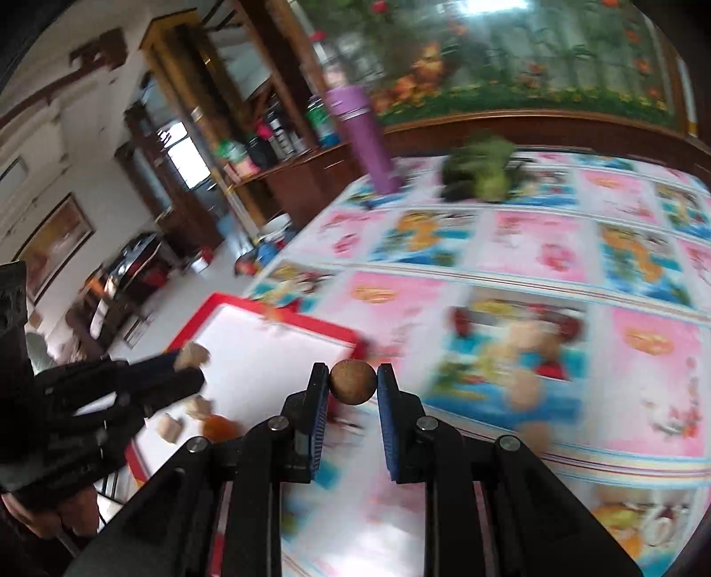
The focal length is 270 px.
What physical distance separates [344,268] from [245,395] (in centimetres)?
20.0

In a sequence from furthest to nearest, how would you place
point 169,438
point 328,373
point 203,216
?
point 203,216 > point 169,438 > point 328,373

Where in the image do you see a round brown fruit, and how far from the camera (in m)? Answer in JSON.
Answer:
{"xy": [352, 382], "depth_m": 0.113}

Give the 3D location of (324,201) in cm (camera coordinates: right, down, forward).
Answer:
(-15.9, -56.5, 149.6)

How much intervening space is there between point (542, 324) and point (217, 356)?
34.9cm

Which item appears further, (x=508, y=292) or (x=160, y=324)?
(x=160, y=324)

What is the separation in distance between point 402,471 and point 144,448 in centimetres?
35.3

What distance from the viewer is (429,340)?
0.743 feet

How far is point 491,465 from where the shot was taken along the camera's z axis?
6.2 cm

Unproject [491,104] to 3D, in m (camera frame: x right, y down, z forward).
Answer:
(0.600, -0.841, 0.840)

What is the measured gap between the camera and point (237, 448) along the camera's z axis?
0.070 m

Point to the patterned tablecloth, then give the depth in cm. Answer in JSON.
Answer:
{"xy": [511, 249], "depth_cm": 25.9}

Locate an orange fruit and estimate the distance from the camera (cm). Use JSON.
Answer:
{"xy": [220, 428], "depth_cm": 19.9}

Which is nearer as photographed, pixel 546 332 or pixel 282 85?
pixel 546 332

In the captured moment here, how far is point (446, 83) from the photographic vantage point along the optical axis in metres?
0.884

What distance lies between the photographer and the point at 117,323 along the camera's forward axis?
2.623 meters

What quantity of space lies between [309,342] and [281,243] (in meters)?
1.634

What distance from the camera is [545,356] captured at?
0.167 metres

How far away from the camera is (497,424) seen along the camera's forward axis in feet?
0.499

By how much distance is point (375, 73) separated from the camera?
0.981 metres
